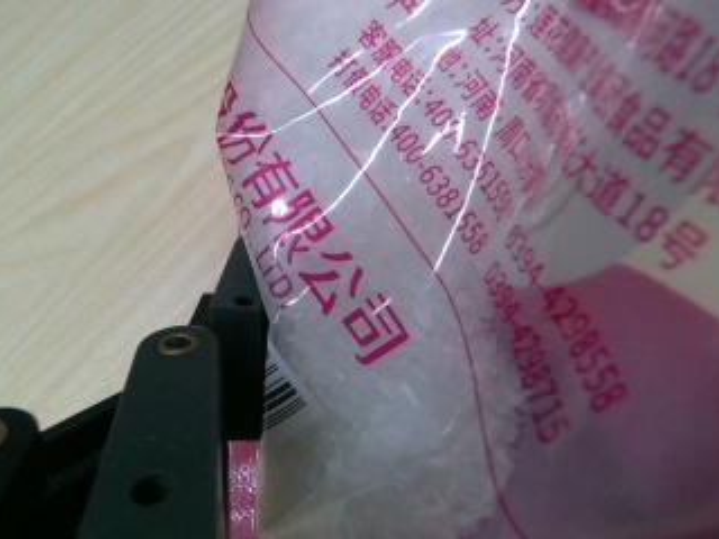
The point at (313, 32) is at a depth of 10.1 cm.
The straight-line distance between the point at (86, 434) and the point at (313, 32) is 8.5 cm.
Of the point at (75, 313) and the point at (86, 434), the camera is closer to the point at (86, 434).
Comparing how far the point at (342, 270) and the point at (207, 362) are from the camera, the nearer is the point at (207, 362).
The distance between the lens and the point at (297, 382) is 8.2 cm.
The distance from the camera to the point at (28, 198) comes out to 16.7 cm.
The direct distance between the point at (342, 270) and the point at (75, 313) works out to 10.2 cm.
